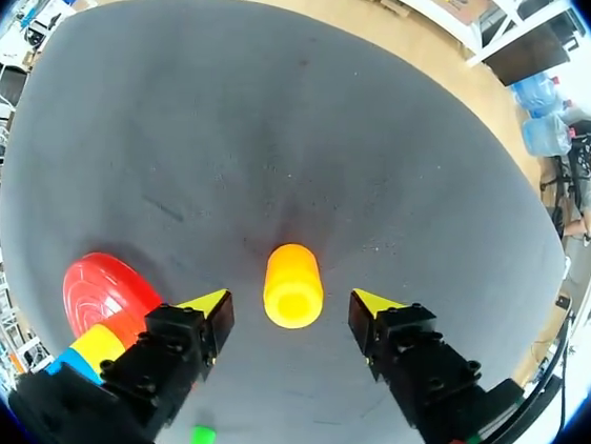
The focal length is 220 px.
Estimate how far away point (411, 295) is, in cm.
15.7
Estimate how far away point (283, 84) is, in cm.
14.0
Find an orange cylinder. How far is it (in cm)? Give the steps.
Location: (293, 289)
Edge pixels: (264, 286), (321, 286)
Size in the image = 321 - 264 = 57 px
Real size ~ 3.0 cm
Distance from the camera = focal length * real size / size in the image = 220 * 3.0 / 57 = 11.6 cm
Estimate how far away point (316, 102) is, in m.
0.142
